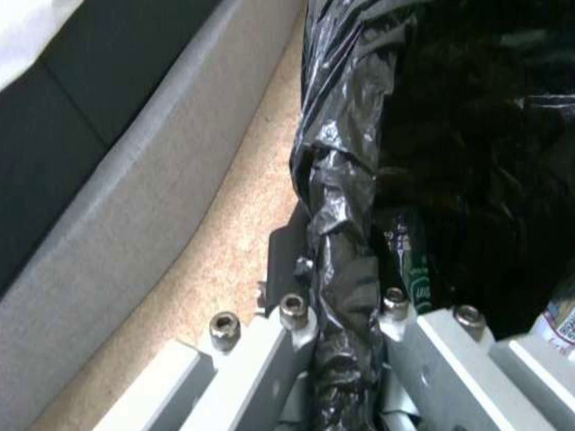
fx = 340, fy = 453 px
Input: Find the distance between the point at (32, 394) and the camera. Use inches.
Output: 20.0
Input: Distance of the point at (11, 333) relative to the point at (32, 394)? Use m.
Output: 0.113
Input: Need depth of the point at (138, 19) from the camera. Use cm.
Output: 46.3
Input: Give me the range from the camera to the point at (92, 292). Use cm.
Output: 50.2
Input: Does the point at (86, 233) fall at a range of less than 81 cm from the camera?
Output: Yes
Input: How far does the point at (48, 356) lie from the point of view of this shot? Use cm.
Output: 49.9
